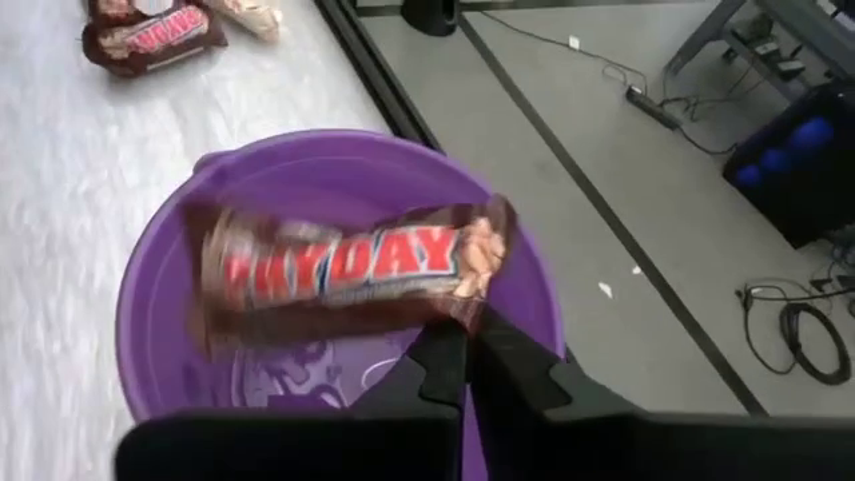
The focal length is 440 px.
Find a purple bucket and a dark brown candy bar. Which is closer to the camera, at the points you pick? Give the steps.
Purple bucket: at (345, 178), depth: about 19.6 cm
Dark brown candy bar: at (131, 48), depth: about 29.4 cm
Compare the depths: 19.6 < 29.4
Closer: purple bucket
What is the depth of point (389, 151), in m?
0.187
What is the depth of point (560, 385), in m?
0.064
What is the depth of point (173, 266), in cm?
14.6
